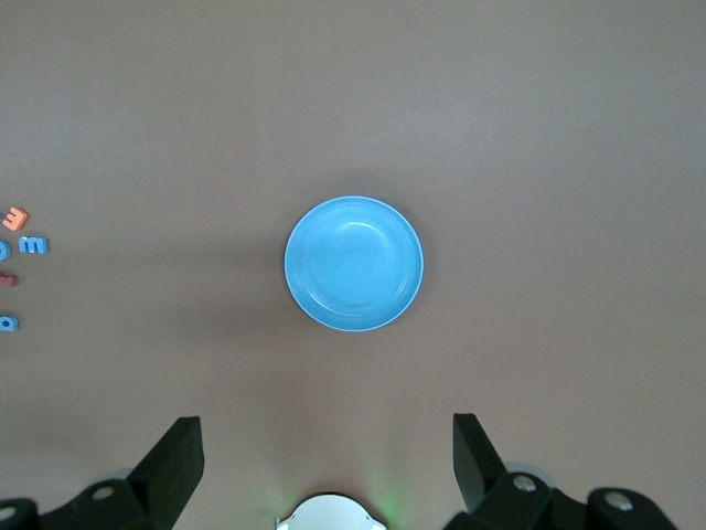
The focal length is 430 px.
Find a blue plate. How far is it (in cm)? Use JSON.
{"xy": [354, 258], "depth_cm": 62.7}
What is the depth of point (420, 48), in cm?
56.8
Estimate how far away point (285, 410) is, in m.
0.685
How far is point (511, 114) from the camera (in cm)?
58.2
